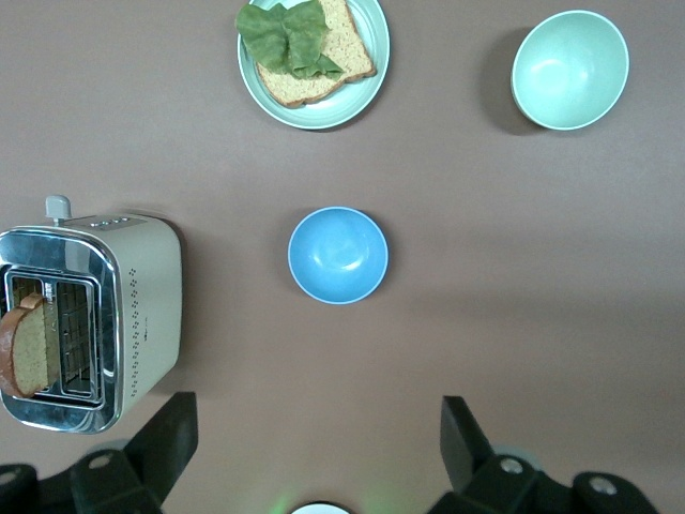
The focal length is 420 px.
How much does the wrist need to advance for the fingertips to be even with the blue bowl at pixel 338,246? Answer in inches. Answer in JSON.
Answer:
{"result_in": 17.5}
